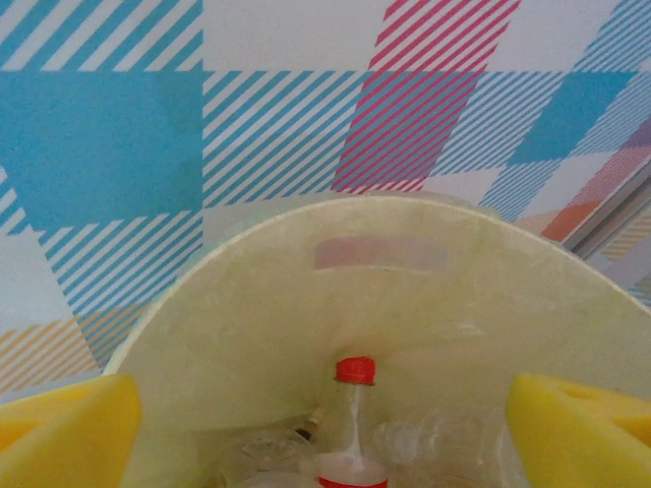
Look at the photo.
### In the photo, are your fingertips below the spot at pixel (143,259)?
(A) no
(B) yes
(B)

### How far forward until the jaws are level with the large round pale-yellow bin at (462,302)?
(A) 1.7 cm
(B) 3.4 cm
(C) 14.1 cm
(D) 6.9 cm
(C)

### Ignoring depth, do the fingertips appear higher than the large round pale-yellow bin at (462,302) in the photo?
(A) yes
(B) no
(B)

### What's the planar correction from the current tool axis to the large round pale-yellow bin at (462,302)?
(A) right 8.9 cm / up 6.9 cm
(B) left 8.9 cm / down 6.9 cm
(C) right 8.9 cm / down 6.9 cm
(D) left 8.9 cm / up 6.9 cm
(C)

